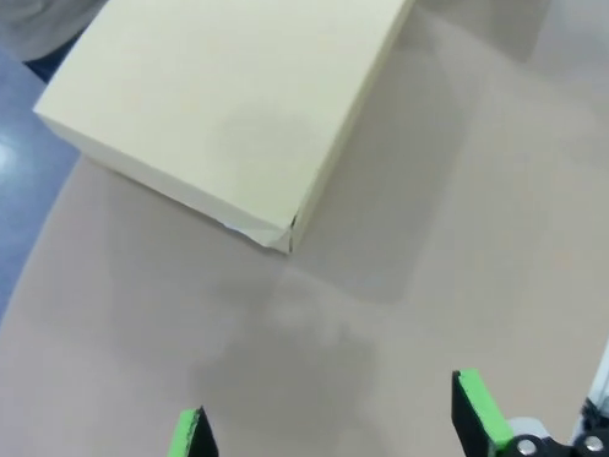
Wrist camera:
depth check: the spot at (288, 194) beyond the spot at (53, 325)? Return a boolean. False
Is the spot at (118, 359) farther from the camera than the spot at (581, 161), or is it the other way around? The spot at (581, 161).
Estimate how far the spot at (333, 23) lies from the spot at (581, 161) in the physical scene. 13.1 in.
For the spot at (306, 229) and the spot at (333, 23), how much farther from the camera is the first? 3.7 in.
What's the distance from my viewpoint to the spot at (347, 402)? 15.1 in.
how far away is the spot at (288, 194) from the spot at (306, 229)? 5.0 in.
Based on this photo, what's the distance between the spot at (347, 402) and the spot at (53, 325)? 11.8 in.
